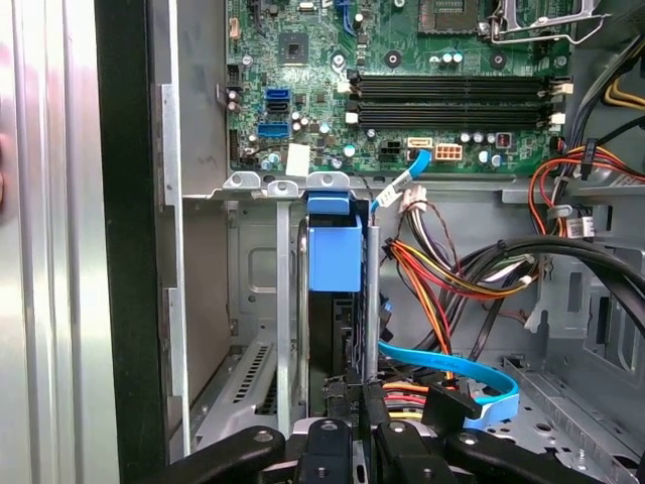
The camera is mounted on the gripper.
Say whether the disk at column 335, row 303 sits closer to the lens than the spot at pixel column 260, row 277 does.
yes

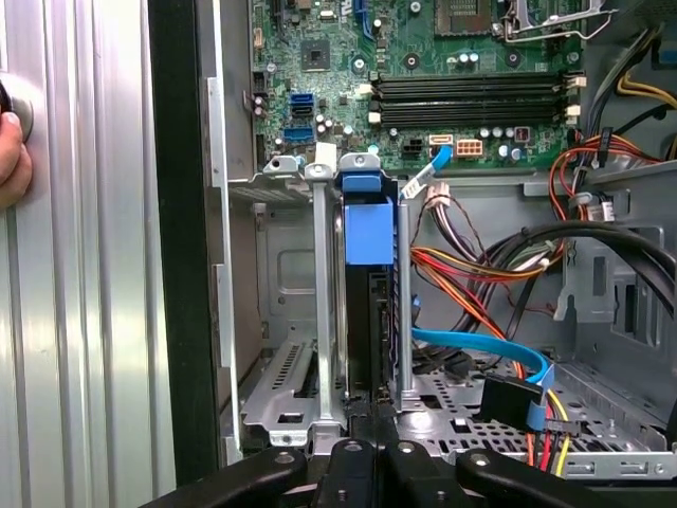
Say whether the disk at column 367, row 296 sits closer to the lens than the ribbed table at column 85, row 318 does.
yes

